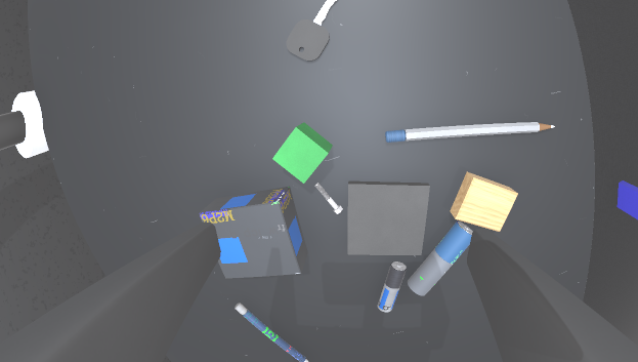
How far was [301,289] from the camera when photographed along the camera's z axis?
0.261 meters

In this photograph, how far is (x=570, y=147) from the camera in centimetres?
18.0

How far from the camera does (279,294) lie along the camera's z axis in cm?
26.7

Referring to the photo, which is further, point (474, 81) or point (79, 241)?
point (79, 241)

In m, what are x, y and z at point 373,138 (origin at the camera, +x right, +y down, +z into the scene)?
(0.040, -0.031, 0.207)

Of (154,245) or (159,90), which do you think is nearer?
(159,90)

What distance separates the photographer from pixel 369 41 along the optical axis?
0.185 metres

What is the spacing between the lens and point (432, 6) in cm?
16.9

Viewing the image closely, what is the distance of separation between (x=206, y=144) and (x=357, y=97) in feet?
0.424

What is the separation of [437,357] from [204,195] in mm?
309

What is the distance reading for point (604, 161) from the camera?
0.923m

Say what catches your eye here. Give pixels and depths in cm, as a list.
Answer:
- box (258, 234): 20.9 cm
- bolt (329, 199): 22.2 cm
- tile (386, 217): 21.8 cm
- cube (302, 152): 19.0 cm
- pencil (464, 131): 18.7 cm
- key (312, 32): 18.7 cm

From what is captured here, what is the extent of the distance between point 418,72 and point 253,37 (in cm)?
12.6

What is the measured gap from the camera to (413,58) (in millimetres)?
184

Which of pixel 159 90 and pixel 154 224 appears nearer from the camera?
pixel 159 90

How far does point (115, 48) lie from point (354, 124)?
0.808ft

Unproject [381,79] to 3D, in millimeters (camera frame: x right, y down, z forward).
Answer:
(43, -73, 193)

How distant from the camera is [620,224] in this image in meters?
0.996
